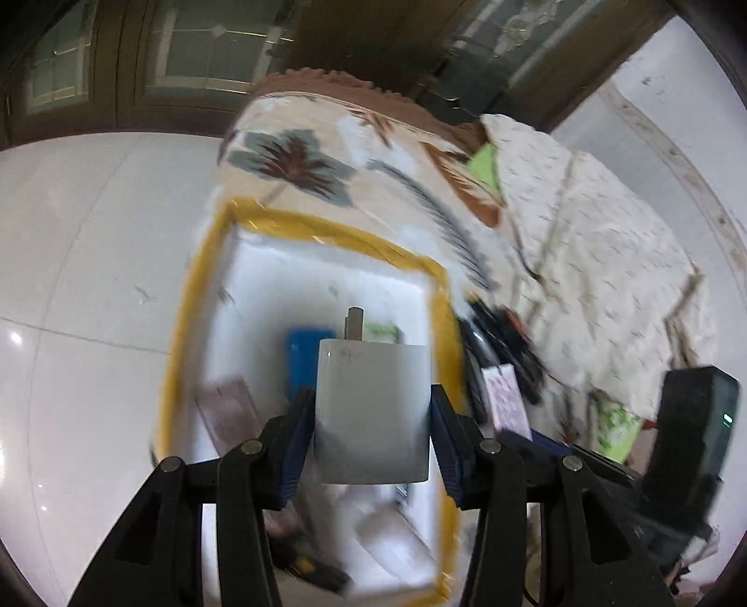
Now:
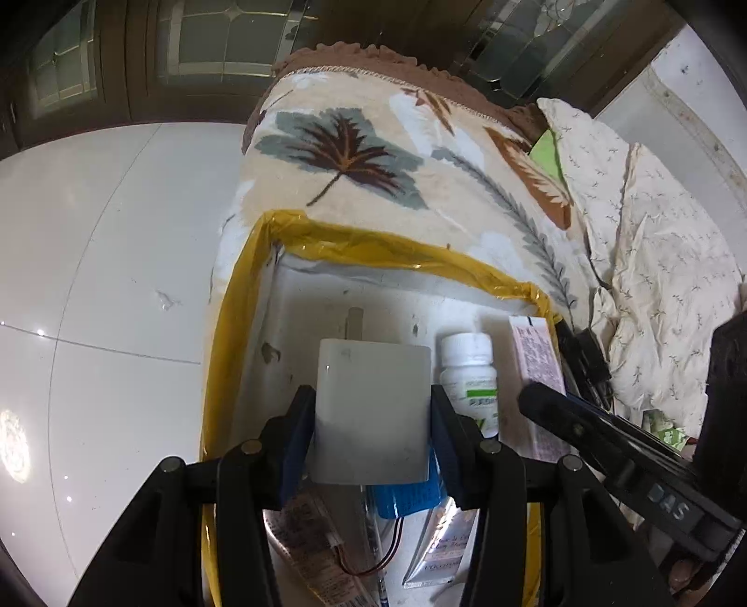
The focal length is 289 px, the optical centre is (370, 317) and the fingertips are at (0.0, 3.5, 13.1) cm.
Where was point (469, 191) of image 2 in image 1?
[394, 194]
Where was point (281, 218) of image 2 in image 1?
[240, 203]
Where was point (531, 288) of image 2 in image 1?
[426, 261]
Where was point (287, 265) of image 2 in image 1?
[241, 239]
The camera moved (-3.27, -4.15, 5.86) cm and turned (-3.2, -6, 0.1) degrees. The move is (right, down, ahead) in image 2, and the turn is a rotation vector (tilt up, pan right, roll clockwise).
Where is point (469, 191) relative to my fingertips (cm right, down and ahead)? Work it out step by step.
In image 1: (394, 194)
Lens distortion: too large to triangulate
Depth: about 24.6 cm
Right of the camera: about 9.4 cm
Down from the camera: about -12.0 cm
From the fingertips = (right, down, depth) - fingertips = (9.4, -12.0, 24.6) - (0.0, 3.5, 13.1) = (9.4, -15.5, 11.5) cm
Would the fingertips close on that exact spot? no
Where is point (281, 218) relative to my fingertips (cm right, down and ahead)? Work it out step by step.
In image 1: (240, 203)
Lens distortion: too large to triangulate
Depth: about 11.2 cm
Right of the camera: about -3.7 cm
Down from the camera: about -4.1 cm
From the fingertips = (right, down, depth) - fingertips = (-3.7, -4.1, 11.2) - (0.0, 3.5, 13.1) = (-3.7, -7.6, -1.9) cm
Would the fingertips close on that exact spot? no
